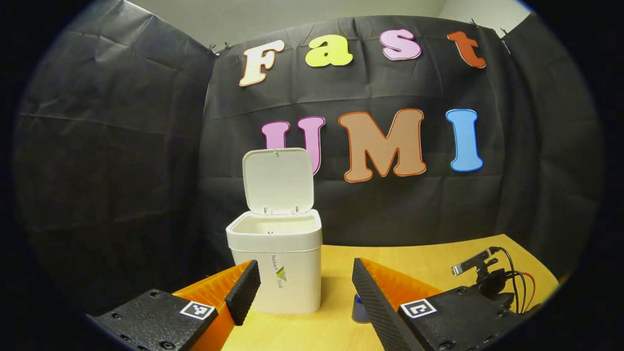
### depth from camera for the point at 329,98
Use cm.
About 76.4 centimeters

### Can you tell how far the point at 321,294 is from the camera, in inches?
About 19.0 inches

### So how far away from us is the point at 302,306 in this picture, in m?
About 0.381 meters

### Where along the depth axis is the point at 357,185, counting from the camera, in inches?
About 30.2 inches

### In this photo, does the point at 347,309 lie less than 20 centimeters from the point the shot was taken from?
No

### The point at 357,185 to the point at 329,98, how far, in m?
About 0.421 meters

